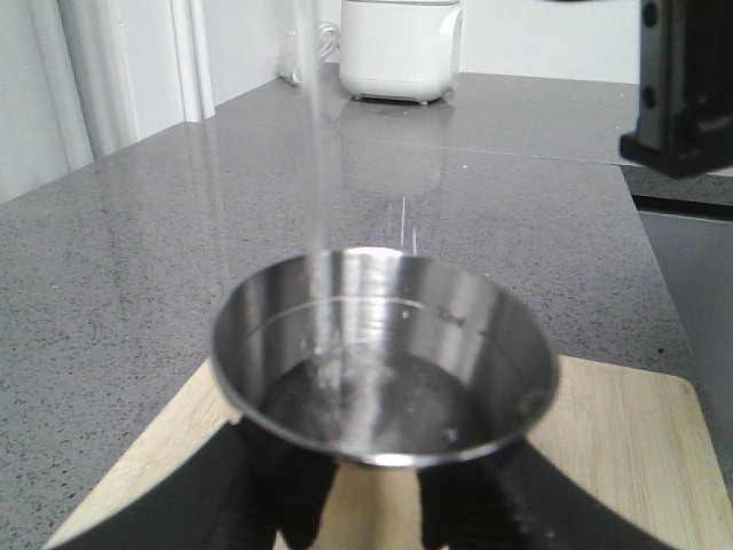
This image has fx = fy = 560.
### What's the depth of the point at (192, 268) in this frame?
18.6 inches

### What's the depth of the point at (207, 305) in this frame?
16.7 inches

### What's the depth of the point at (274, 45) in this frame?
43.8 inches

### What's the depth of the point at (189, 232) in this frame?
21.0 inches

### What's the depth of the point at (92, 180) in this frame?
25.2 inches

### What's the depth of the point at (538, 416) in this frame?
3.0 inches

